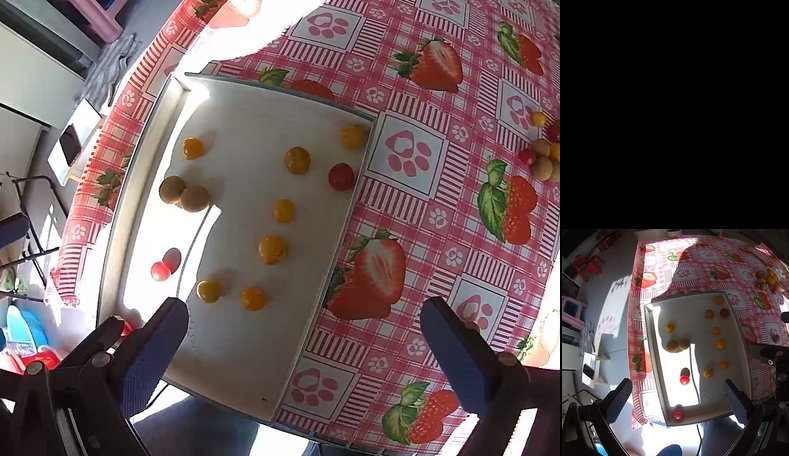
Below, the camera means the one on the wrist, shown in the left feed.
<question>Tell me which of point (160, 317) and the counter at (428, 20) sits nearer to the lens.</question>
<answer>point (160, 317)</answer>
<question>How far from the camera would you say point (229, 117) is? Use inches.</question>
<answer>10.2 inches</answer>
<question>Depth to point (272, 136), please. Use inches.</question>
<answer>9.9 inches</answer>
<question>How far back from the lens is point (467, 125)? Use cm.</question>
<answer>22.5 centimeters</answer>
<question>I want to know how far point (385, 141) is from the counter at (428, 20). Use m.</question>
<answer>0.190 meters</answer>
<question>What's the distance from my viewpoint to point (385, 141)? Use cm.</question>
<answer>23.8 centimeters</answer>
